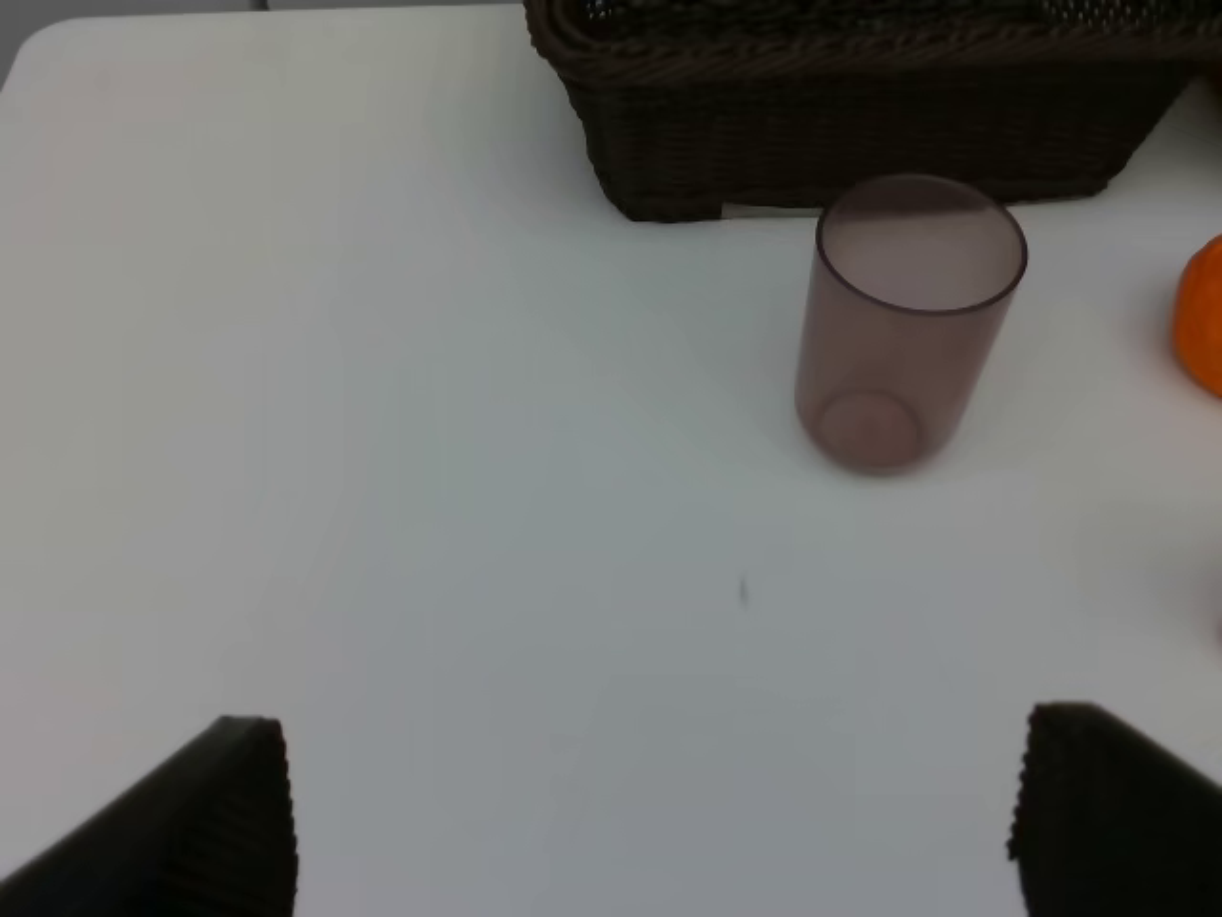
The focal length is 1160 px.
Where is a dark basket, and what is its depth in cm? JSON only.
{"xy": [860, 115], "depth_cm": 48.2}
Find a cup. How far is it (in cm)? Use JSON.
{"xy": [907, 321], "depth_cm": 37.4}
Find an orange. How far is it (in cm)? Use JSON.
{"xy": [1203, 316], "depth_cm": 46.4}
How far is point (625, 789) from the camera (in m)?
0.372
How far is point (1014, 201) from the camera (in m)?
0.543
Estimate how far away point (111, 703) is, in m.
0.395
